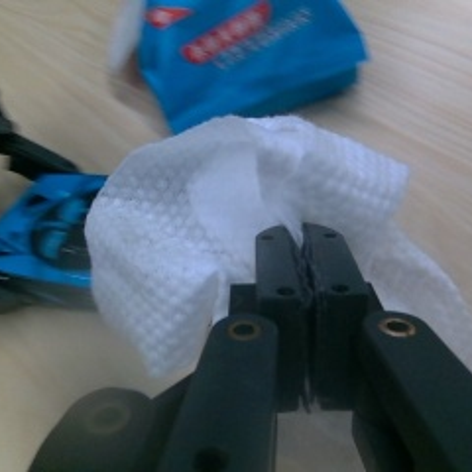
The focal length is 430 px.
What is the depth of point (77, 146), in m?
0.270
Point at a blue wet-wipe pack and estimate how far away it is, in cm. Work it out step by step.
Location: (246, 58)
Edges: (140, 65), (356, 65)
Span in pixels = 356 − 140 = 216 px
Physical span ≈ 12.0 cm
Depth = focal length × physical span / span in pixels = 430 × 12.0 / 216 = 23.9 cm
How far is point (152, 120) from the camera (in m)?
0.272
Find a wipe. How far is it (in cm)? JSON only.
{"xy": [242, 176], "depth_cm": 10.3}
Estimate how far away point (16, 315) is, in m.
0.203
